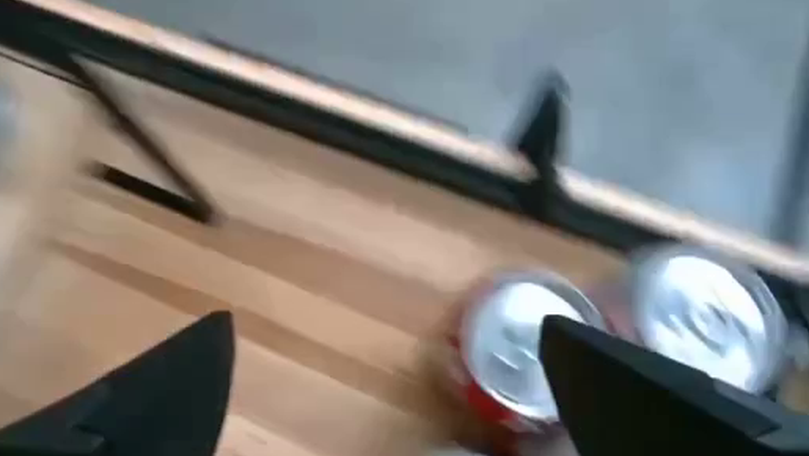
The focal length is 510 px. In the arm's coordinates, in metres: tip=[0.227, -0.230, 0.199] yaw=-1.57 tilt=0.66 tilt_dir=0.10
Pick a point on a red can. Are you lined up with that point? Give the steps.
Red can: at (519, 348)
Spot straight below the gripper: (396, 374)
Offset right in the picture ≈ 0.047 m
Offset up in the picture ≈ 0.005 m
Picture right, in the arm's axes = (cos(yaw), sin(yaw)) = (cos(-1.57), sin(-1.57)) = (0.001, -1.000)
Picture up, in the arm's axes = (-sin(yaw), cos(yaw)) = (1.000, 0.001)
Move = offset right × picture right + offset up × picture up = 0.047 × (0.001, -1.000) + 0.005 × (1.000, 0.001) = (0.005, -0.047) m
New position = tip + move = (0.227, -0.230) + (0.005, -0.047) = (0.232, -0.277) m
Distance to move = √(0.005² + (-0.047)²) = 0.047 m
Lined up (within 0.02 m)? 0.047 ≥ 0.02, so no
